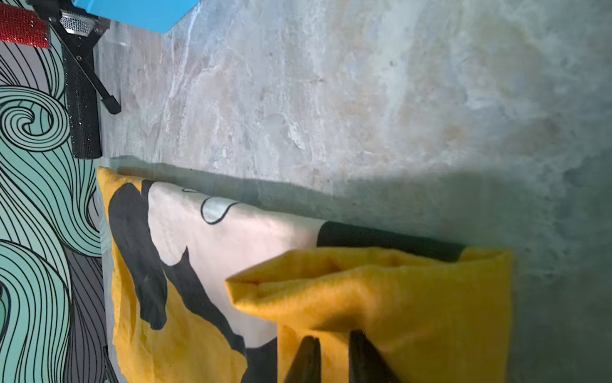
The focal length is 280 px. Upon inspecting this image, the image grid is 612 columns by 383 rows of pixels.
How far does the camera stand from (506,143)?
69 mm

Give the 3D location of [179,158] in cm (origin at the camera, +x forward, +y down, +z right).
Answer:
(24.9, -2.6, -10.8)

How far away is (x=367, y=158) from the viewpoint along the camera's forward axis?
10.0cm

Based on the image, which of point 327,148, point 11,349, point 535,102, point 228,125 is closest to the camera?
point 535,102

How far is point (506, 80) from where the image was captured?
6.8cm

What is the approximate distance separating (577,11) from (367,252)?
0.247 ft

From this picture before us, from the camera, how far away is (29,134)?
0.606 meters

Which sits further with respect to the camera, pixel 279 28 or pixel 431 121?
pixel 279 28

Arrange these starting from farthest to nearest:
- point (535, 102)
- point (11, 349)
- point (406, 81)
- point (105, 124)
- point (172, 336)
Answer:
point (11, 349), point (105, 124), point (172, 336), point (406, 81), point (535, 102)

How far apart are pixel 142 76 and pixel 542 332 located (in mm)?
374

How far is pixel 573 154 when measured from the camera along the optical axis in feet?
0.197

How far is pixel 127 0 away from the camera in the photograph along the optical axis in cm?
19.8

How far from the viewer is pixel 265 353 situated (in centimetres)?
14.4

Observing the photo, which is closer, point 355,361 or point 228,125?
point 355,361

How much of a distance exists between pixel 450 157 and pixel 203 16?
188 mm

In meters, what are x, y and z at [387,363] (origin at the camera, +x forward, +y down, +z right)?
(0.073, 0.043, 0.022)

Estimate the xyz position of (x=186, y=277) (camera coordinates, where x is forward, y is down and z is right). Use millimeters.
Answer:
(209, 59, -86)

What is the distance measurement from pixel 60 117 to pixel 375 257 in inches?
31.12

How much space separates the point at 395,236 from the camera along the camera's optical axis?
9.2 cm

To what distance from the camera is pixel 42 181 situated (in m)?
0.621

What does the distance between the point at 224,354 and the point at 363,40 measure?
0.621 ft

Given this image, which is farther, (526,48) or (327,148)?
(327,148)

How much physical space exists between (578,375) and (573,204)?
0.128 ft
